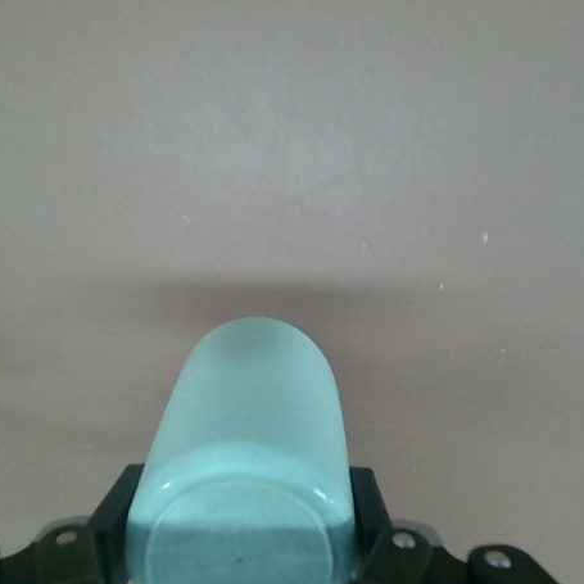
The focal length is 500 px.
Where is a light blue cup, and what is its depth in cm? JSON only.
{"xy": [240, 529], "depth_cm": 11.2}
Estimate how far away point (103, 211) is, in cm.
32.4
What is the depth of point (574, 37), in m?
0.31
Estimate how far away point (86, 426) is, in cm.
35.0
